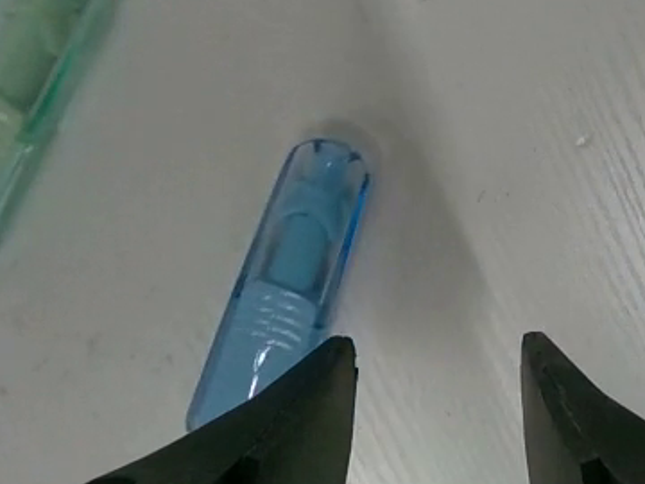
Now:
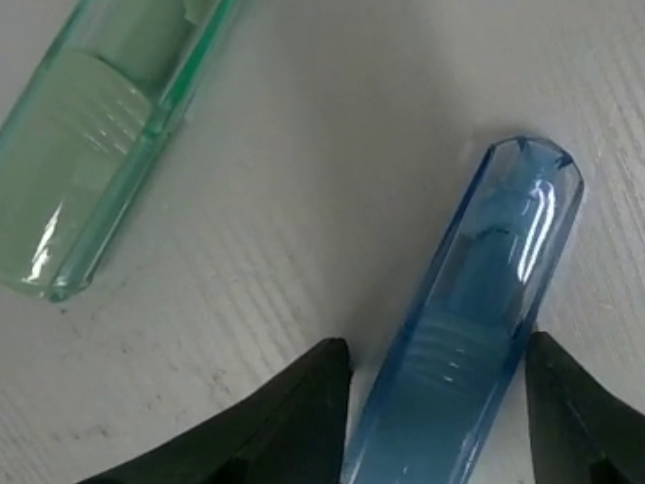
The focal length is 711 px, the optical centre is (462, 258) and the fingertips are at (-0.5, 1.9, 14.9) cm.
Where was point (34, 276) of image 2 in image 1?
out of view
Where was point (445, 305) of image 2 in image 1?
[264, 277]
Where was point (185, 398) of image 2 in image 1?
[68, 362]
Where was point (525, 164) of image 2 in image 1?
[320, 160]
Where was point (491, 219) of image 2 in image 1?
[296, 206]
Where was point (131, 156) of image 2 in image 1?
[12, 162]
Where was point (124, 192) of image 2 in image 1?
[7, 190]
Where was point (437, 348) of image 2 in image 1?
[259, 313]
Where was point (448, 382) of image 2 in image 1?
[269, 341]
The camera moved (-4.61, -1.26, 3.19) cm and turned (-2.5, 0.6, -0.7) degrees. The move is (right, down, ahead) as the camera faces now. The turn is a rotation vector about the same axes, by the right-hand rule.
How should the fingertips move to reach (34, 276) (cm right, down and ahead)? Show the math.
In image 1: out of view, so can't triangulate
Estimated depth ~ 13.4 cm
Right of the camera = (x - centre x) * depth / focal length = (34 - 462) * 13.4 / 711 = -8.1 cm
Down from the camera = (y - centre y) * depth / focal length = (276 - 258) * 13.4 / 711 = 0.3 cm
Offset = (right, down, depth) - fingertips = (-8.1, 0.3, 13.4) - (-0.5, 1.9, 14.9) = (-7.6, -1.6, -1.5) cm
Is that point where the fingertips would close? no
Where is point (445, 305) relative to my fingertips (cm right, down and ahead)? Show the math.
In image 1: (264, 277)
Lens distortion: small
With the camera's turn undone = (264, 277) rotated by (2.5, -0.6, 0.7) degrees = (256, 244)
Parallax in x = 256 - 445 = -189 px
Pixels from centre = 256 - 462 = -206 px
Depth = (focal length * move right - pixels from centre * move ahead) / parallax = (711 * (-4.61) - (-206) * 3.19) / (-189) = (-3277.71 - (-657.14)) / (-189) = -2620.57 / (-189) = 13.9 cm
Right of the camera = (x - centre x) * depth / focal length = (445 - 462) * 13.9 / 711 = -0.3 cm
Down from the camera = (y - centre y) * depth / focal length = (305 - 258) * 13.9 / 711 = 0.9 cm
Offset = (right, down, depth) - fingertips = (-0.3, 0.9, 13.9) - (-0.5, 1.9, 14.9) = (0.2, -1.0, -1.0) cm
Is that point where the fingertips would close? maybe
